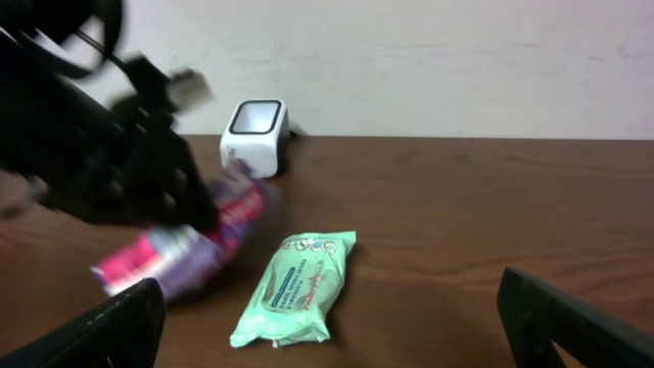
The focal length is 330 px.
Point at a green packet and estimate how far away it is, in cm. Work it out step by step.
Position in the image: (300, 284)
Edge pixels: (277, 345), (308, 233)
Apparent size = sqrt((308 - 277)^2 + (345 - 233)^2) = 116 px
Real size: about 10.7 cm
Distance from the camera = focal length * real size / apparent size = 330 * 10.7 / 116 = 30.4 cm
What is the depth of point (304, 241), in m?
0.321
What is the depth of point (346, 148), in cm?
56.9
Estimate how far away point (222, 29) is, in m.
0.553
